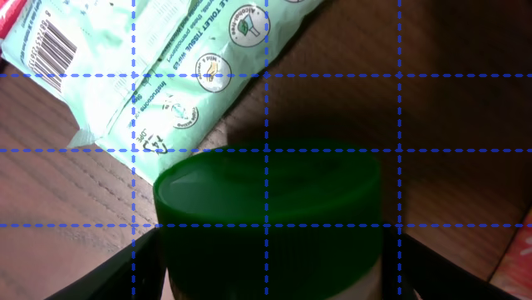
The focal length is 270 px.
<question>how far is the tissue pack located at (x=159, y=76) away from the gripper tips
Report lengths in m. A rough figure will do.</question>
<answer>~0.07 m.</answer>
